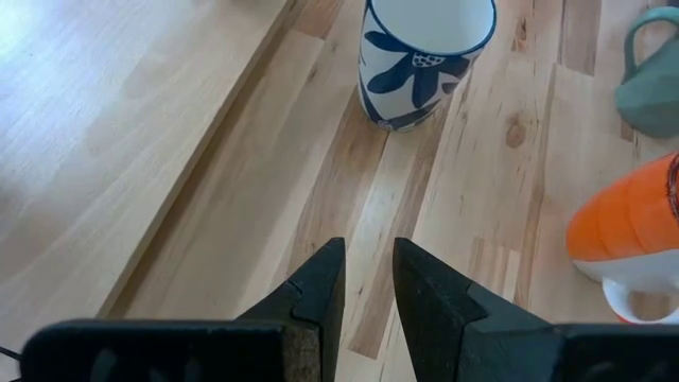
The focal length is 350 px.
* **TCP to the white handle at pixel (616, 292) along tool axis:** 0.100 metres
* **the orange mug at pixel (623, 228) lateral displacement from the gripper axis:** right: 0.167 metres
* **left/right shift for the leaf-patterned mug at pixel (425, 36):** right: 0.040 metres
* **fingertip approach offset of the leaf-patterned mug at pixel (425, 36):** 0.129 metres
* **the white handle at pixel (616, 292) in-plane end effector correction:** right: 0.177 metres, then down: 0.087 metres
* **forward gap from the jaw tips along the tool axis to the orange mug at pixel (623, 228):** 0.099 metres
